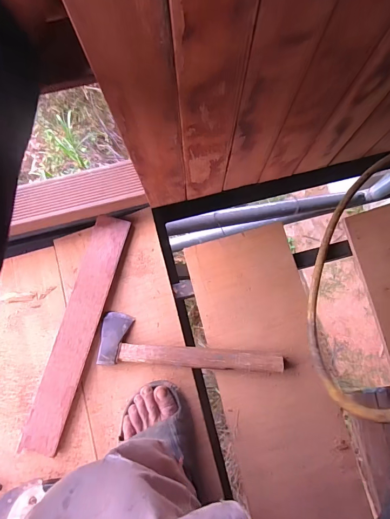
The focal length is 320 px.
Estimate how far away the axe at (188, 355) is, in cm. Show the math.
Edges: (98, 350), (284, 358)
True span ≈ 31.7 cm
Span in pixels = sqrt((284 - 98)^2 + (358 - 350)^2) = 186 px
Distance = focal length * true span / span in pixels = 320 * 31.7 / 186 = 54.5 cm
